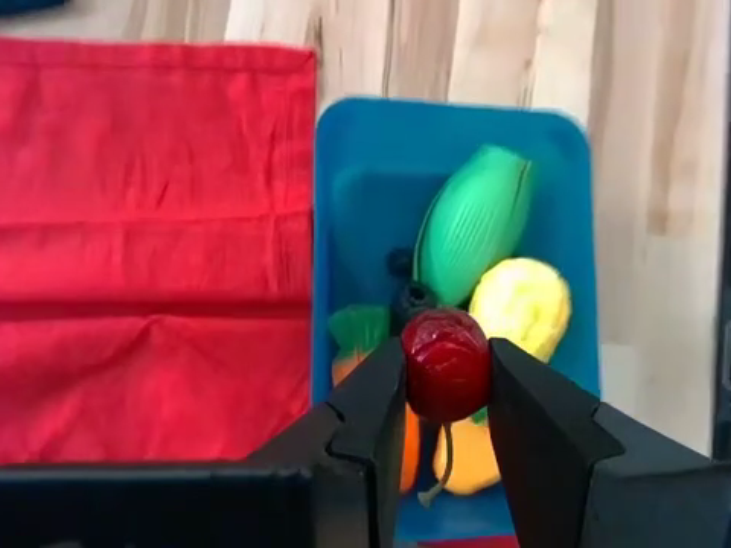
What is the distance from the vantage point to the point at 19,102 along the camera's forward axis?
0.278m

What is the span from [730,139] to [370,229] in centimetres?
23.9

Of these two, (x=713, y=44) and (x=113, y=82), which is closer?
(x=113, y=82)

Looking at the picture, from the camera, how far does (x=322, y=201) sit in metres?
0.224

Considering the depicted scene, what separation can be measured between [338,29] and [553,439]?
0.933ft

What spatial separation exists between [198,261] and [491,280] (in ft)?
0.493

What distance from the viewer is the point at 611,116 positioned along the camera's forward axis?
294 millimetres

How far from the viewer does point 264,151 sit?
11.06 inches

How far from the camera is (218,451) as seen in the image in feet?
0.837

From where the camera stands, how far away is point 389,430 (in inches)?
2.90

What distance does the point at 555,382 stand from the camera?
3.13 inches

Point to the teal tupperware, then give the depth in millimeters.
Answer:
(570, 358), 226 millimeters

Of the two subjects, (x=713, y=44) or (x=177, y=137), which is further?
(x=713, y=44)

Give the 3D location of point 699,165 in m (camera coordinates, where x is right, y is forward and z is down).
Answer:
(0.211, 0.293, -0.069)

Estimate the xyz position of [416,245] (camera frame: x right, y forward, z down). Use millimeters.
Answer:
(27, 260, -15)

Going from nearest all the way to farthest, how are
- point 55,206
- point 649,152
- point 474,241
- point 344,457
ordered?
point 344,457
point 474,241
point 55,206
point 649,152

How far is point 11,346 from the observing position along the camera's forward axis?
253 mm

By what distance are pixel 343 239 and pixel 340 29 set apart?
126mm

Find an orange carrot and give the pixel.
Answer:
[355, 358]
